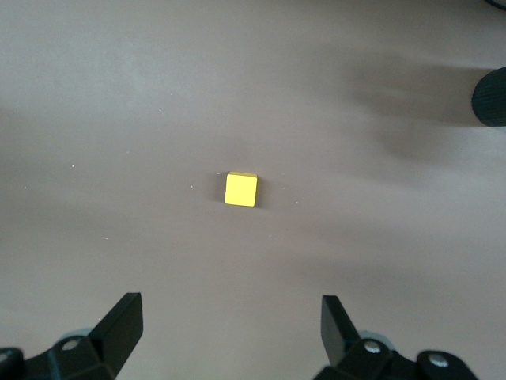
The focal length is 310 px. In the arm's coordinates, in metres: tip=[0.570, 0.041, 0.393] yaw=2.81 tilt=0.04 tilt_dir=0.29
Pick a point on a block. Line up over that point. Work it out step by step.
Block: pixel (241, 189)
Where the gripper would land: (252, 198)
Gap right in the picture ≈ -0.018 m
Gap up in the picture ≈ 0.015 m
Picture right, in the arm's axes = (cos(yaw), sin(yaw)) = (cos(2.81), sin(2.81)) = (-0.946, 0.326)
Picture up, in the arm's axes = (-sin(yaw), cos(yaw)) = (-0.326, -0.946)
Move = gap right × picture right + gap up × picture up = -0.018 × (-0.946, 0.326) + 0.015 × (-0.326, -0.946) = (0.012, -0.020) m
Target = tip + move = (0.570, 0.041) + (0.012, -0.020) = (0.582, 0.021) m
Length of the move = √(0.012² + (-0.020)²) = 0.023 m
Lined up already (within 0.02 m)? 0.023 ≥ 0.02, so no
